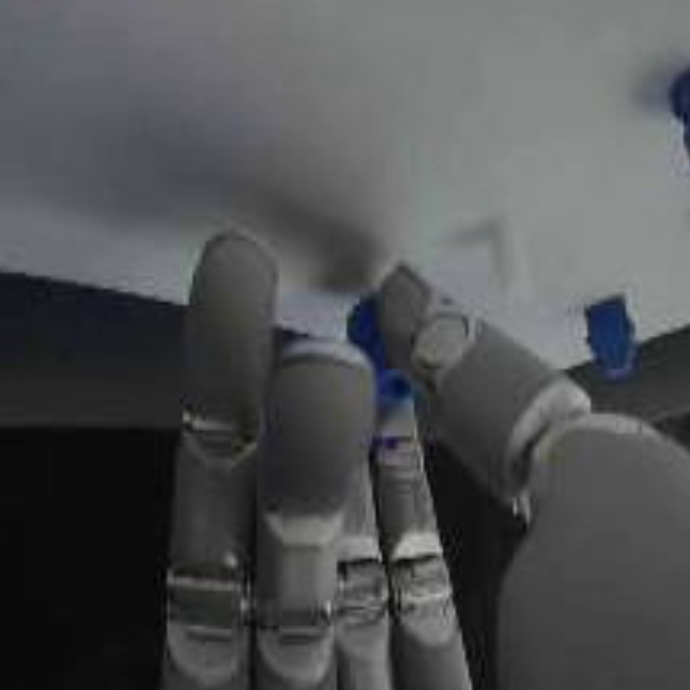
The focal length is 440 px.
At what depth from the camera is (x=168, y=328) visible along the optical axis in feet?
0.500

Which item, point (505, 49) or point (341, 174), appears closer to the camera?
point (505, 49)

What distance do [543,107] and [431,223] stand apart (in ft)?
0.130

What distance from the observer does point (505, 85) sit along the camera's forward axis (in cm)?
7.5

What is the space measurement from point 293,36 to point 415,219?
0.054m

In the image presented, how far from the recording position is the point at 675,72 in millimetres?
66

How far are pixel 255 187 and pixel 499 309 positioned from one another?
103 millimetres

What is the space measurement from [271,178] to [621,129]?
0.247 feet

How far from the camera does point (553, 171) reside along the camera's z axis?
0.315 feet

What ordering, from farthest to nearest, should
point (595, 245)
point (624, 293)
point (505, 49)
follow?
point (624, 293) > point (595, 245) > point (505, 49)

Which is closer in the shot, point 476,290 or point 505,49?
point 505,49

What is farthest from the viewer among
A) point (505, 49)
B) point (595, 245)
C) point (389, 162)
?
point (595, 245)

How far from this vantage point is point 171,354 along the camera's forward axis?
0.169 m

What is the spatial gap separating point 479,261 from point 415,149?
0.164 feet

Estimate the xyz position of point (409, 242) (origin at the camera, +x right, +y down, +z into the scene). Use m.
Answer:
(0.017, -0.023, 0.119)

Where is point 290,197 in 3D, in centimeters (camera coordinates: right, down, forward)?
(-1.3, -2.7, 10.0)

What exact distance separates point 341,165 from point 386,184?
12mm

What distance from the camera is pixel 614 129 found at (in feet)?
0.269

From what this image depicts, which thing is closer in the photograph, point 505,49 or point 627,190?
point 505,49

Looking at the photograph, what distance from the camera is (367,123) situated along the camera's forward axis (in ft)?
0.274

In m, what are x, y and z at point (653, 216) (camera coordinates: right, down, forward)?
(0.088, -0.037, 0.108)

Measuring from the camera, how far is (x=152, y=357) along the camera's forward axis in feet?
0.552

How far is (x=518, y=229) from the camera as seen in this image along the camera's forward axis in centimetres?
11.7
